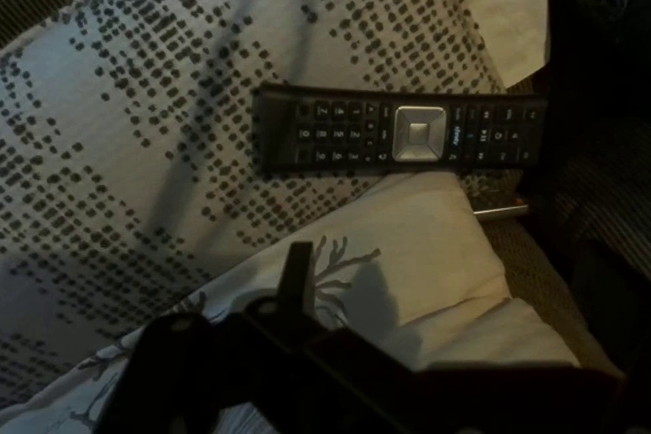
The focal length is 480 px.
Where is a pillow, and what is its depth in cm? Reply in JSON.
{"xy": [148, 91], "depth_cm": 27.5}
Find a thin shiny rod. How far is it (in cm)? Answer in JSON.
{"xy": [501, 211], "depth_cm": 48.3}
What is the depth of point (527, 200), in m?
0.503
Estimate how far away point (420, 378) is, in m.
0.085
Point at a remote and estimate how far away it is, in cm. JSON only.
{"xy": [418, 133], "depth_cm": 29.3}
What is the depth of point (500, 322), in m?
0.288
